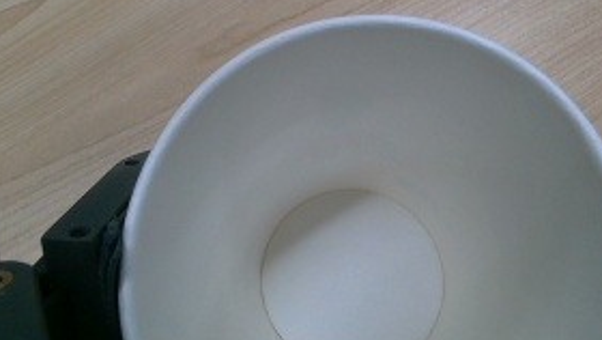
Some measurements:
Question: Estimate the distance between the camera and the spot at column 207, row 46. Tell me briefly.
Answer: About 16.3 centimeters from the camera.

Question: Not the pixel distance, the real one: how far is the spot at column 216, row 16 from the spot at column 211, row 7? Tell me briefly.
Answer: It's about 0.4 centimeters.

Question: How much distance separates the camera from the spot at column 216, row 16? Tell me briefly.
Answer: Roughly 16.7 centimeters from the viewpoint.

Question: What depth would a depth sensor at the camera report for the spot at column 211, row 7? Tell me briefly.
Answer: Close to 16.8 centimeters.

